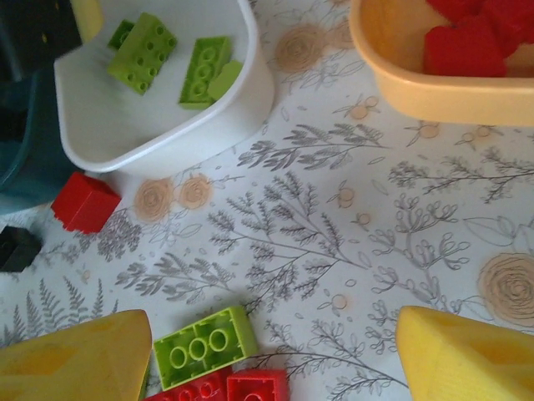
Prompt: Along the direction of approach, how far does the orange tub seen at <434, 88> lie ahead of the tips (meters)?
Response: 0.088 metres.

Prompt: How far to go forward till I'm level with the lime brick seen at <204, 344> (meters)?
Response: I'd say 0.079 metres.

Prompt: Where is the orange tub seen at <434, 88> left-right relative to the gripper fingers, and how far (meters)?
Response: It's 0.076 metres to the right.

Prompt: Which way is the lime brick seen at <204, 344>, left or right of the gripper jaws?
Response: Left, no doubt.

